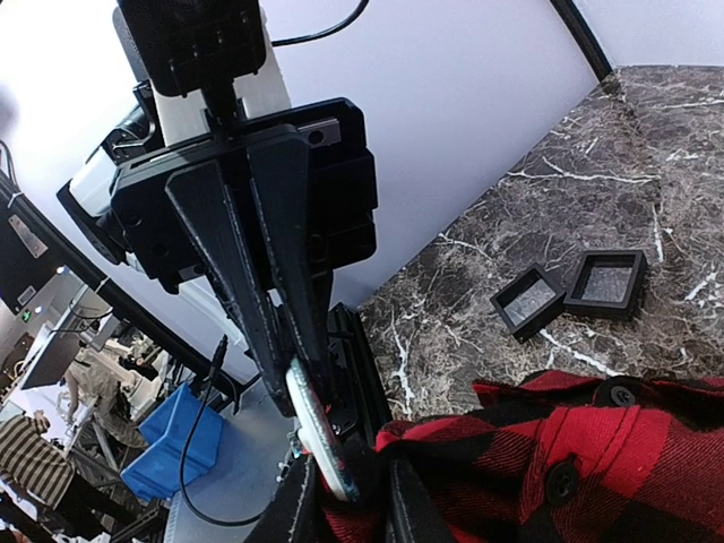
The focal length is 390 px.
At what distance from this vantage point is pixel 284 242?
10.2cm

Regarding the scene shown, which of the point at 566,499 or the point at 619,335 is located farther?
the point at 619,335

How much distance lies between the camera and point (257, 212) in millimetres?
107

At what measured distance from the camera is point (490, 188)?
2.031 ft

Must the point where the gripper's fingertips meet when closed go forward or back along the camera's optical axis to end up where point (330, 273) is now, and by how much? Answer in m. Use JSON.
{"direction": "forward", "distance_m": 0.060}

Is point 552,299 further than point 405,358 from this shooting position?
No

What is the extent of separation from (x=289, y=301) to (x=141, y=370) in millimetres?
1315

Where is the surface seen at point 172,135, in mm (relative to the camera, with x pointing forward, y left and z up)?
(130, 68, 52)

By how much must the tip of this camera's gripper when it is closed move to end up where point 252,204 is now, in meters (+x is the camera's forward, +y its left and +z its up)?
(0.017, 0.030, 0.072)

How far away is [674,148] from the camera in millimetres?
345

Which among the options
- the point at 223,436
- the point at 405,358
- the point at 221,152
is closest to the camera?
the point at 221,152

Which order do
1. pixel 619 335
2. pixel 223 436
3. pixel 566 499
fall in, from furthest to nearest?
pixel 223 436 > pixel 619 335 > pixel 566 499

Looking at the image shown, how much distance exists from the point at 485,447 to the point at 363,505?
36 mm

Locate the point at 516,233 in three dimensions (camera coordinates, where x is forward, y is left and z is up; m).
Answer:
(0.488, -0.222, 0.052)

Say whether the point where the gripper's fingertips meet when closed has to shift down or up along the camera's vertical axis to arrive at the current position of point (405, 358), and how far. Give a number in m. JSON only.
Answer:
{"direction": "down", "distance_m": 0.057}

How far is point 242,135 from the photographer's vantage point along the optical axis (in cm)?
13.3

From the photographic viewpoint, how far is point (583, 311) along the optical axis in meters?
0.316

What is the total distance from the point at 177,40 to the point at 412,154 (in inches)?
22.76

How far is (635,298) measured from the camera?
0.918 ft

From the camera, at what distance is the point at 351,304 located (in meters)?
0.707

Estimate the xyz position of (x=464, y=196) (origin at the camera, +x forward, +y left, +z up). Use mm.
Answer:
(661, -201, 135)

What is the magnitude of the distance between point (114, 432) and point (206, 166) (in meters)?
3.648

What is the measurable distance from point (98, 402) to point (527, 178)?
3.447m

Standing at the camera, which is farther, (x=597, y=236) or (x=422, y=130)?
(x=422, y=130)

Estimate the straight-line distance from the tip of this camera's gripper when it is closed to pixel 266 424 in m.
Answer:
0.561

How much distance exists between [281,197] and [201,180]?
2.7 cm

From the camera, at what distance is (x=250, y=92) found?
5.14 inches
